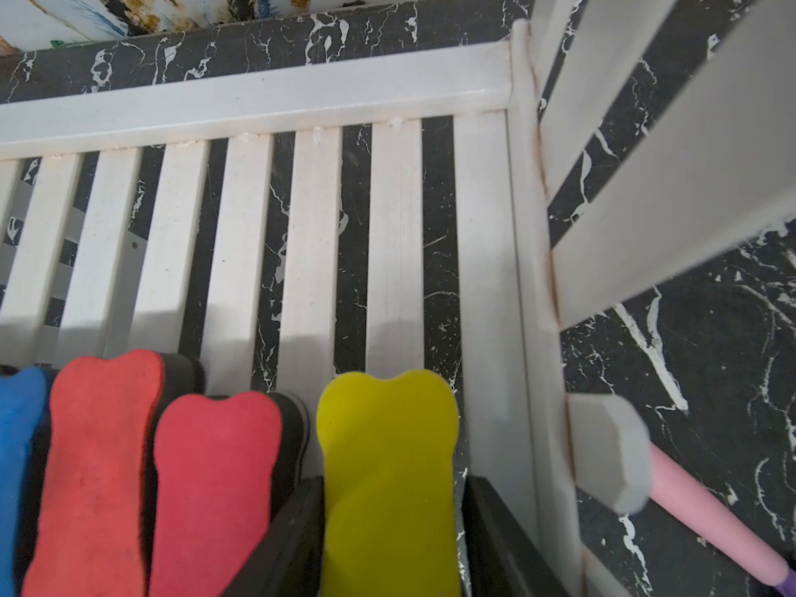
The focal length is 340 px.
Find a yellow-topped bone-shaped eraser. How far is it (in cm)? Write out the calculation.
Position in the image: (388, 423)
Edge pixels: (325, 487), (453, 485)
Apparent size = √((453 − 325)² + (487 − 485)²) = 128 px
Real size ≈ 3.2 cm
Distance = focal length × real size ÷ apparent size = 340 × 3.2 ÷ 128 = 8.5 cm
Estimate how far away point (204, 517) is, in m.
0.09
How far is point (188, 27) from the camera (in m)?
0.38
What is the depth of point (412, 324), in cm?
11.8
